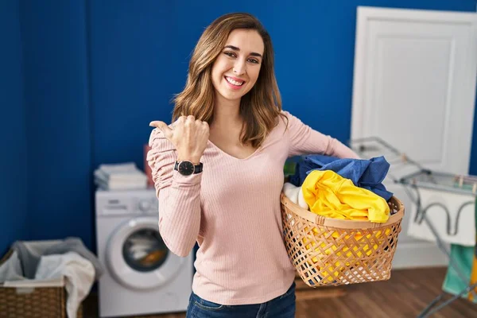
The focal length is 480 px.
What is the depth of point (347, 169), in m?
1.430
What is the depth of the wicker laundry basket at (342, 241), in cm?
127.5
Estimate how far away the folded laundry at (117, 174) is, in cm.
314.6
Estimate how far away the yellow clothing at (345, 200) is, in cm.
131.9
